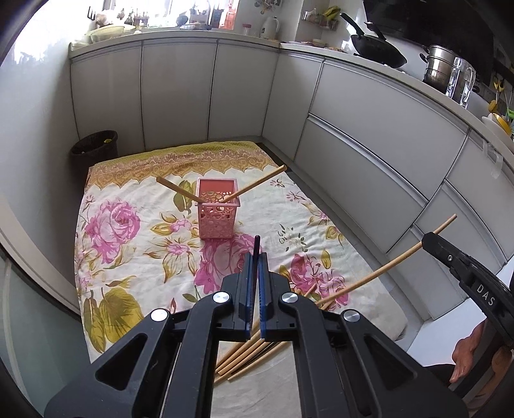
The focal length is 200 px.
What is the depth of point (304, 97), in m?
0.916
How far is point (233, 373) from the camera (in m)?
0.215
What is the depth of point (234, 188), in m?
0.366
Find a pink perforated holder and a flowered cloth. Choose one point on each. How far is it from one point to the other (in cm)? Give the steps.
Pink perforated holder: pixel (217, 218), depth ≈ 35.4 cm
Flowered cloth: pixel (141, 256), depth ≈ 32.6 cm
Offset across the image ≈ 16.4 cm
Depth offset = 35.4 − 32.6 = 2.8 cm
Straight-line distance = √(offset across the image² + depth offset²) = √(16.4² + 2.8²) = 16.6 cm
